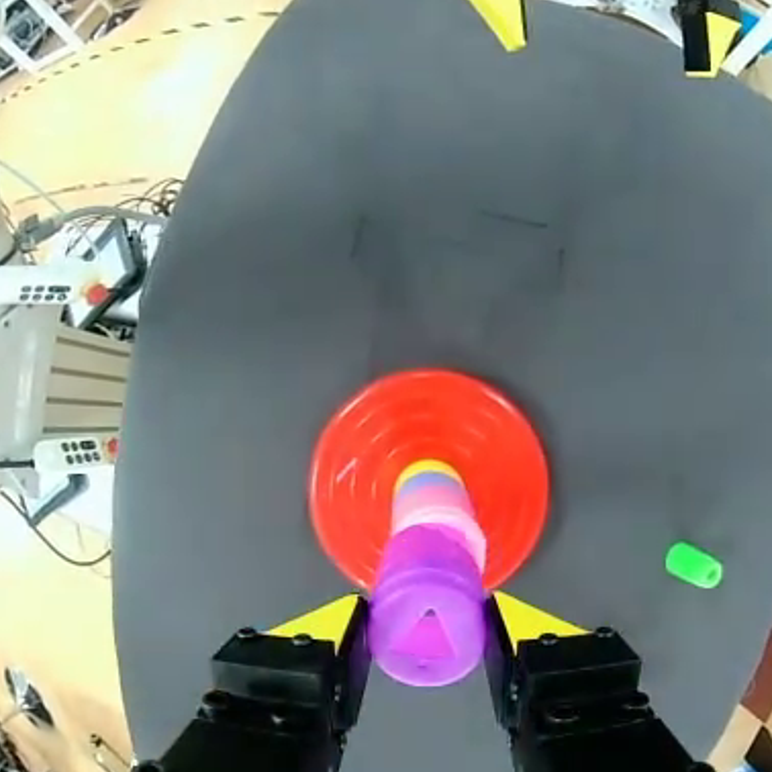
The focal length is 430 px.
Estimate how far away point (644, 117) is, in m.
0.30
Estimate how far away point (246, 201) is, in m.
0.30
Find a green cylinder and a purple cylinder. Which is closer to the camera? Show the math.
Green cylinder: pixel (691, 564), depth ≈ 30.3 cm
Purple cylinder: pixel (427, 599), depth ≈ 11.7 cm
Depths: 11.7 < 30.3
Closer to the camera: purple cylinder
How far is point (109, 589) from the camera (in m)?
1.06
